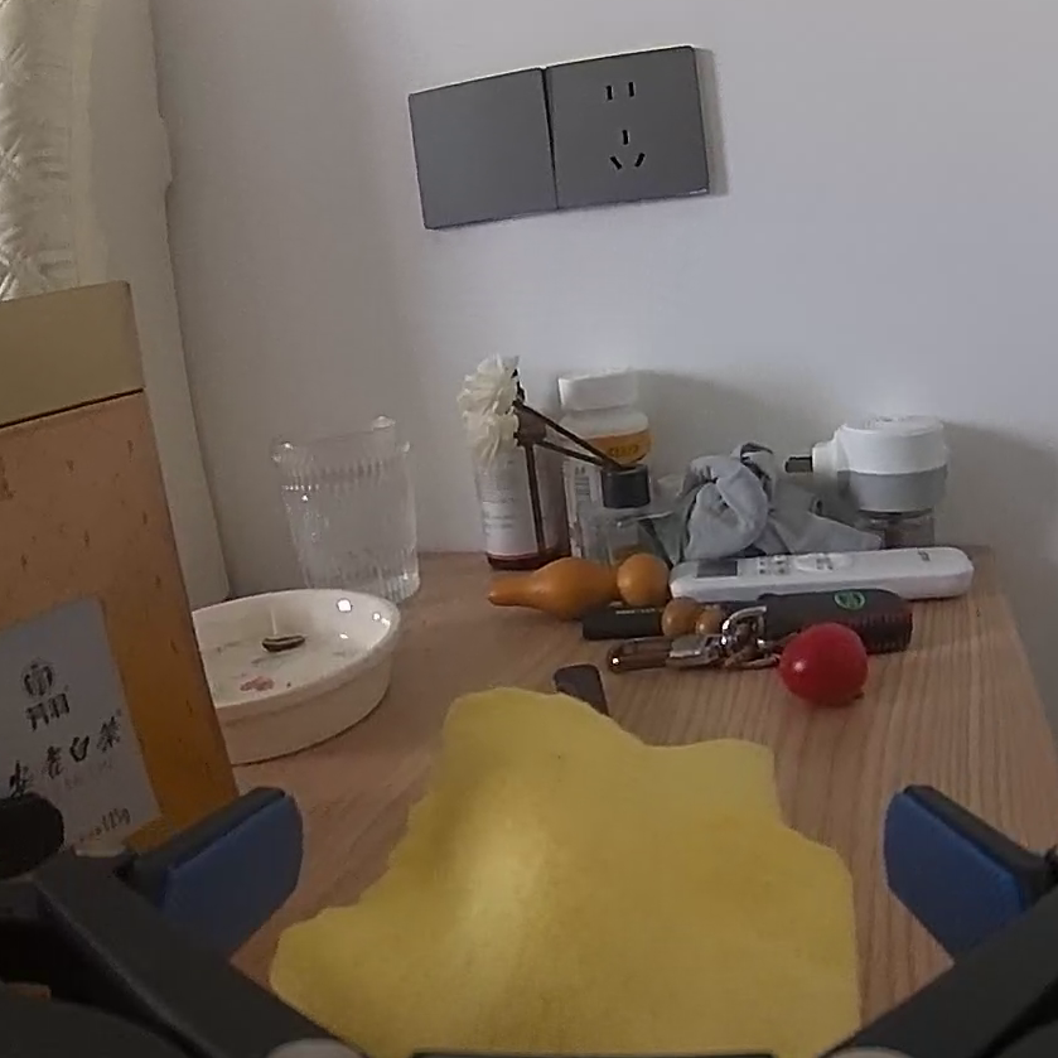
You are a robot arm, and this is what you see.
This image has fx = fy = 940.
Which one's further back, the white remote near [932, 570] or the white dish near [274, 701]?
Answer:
the white remote
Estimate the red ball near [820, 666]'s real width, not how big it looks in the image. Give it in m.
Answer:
about 0.033 m
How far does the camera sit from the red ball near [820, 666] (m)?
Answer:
about 0.337 m
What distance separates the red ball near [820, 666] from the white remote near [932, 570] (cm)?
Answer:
about 13.0 cm
